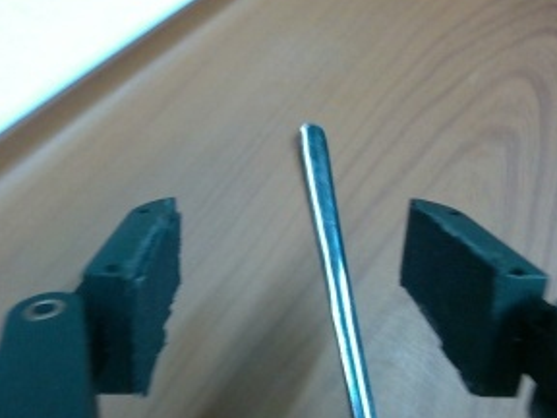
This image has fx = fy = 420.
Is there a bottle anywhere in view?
No, there's no bottle.

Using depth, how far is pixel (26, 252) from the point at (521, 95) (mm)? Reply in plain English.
I get 220 mm.

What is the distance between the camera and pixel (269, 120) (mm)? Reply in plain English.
Looks like 172 mm.

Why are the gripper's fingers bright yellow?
They're dark blue-green, not yellow.

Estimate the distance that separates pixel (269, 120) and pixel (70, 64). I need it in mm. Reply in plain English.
Around 89 mm.

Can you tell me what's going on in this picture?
A shiny silver metal rod lies on a brown wood-grain surface between two dark gripper fingers, with a bright white area in the top left corner.

